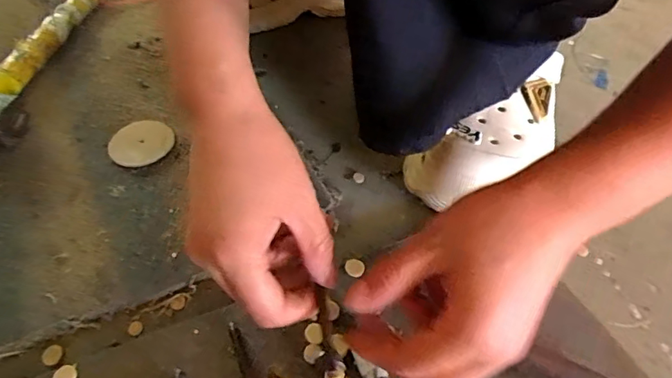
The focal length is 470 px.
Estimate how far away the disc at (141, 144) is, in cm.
44.1
